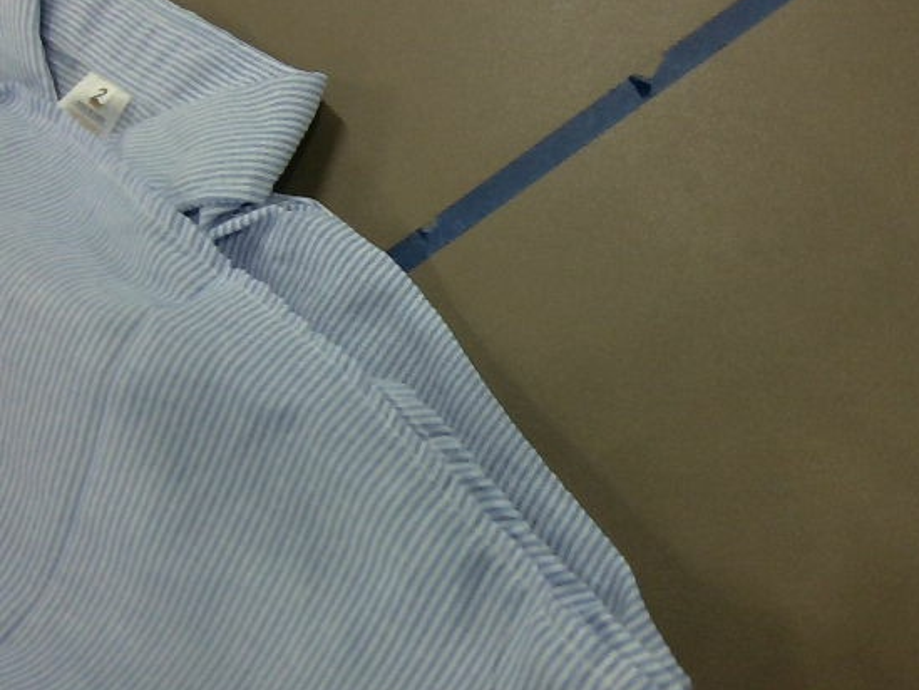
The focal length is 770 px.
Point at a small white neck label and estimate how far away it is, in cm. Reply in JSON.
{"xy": [94, 99], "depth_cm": 26.8}
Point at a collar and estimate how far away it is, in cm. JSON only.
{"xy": [218, 116], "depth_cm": 24.5}
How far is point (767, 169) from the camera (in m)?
0.198
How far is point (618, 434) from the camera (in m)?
0.186
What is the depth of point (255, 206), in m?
0.222
